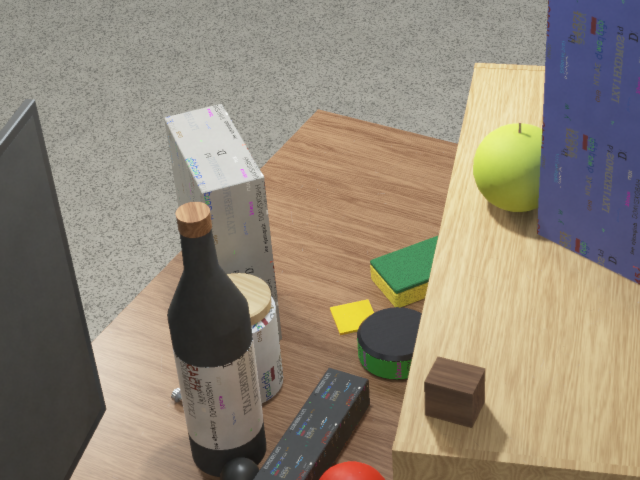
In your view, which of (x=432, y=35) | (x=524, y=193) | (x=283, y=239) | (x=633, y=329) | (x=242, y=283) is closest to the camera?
(x=633, y=329)

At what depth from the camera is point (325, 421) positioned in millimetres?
1308

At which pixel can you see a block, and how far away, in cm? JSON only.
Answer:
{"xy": [454, 391], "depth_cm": 88.9}

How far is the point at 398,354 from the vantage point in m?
1.381

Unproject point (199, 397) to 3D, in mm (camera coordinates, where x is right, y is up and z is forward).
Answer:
(-113, -148, 1244)

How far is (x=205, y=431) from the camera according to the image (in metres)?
1.272

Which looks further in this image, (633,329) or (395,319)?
(395,319)

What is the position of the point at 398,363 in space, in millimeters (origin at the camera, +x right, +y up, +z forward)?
(82, -129, 1381)

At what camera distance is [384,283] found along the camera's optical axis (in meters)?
1.496

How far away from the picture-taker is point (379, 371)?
1.395 m

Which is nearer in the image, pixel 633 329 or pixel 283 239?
pixel 633 329

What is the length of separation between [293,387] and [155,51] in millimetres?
2307

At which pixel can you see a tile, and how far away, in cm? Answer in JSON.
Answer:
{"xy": [350, 315], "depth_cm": 148.2}

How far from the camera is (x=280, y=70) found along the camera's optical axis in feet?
11.323

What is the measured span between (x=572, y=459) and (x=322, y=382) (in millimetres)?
503

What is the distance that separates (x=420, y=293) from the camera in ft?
4.893

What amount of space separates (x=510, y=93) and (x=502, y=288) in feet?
0.921

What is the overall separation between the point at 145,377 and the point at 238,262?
0.559 ft

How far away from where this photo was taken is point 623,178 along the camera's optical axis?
96.6 centimetres
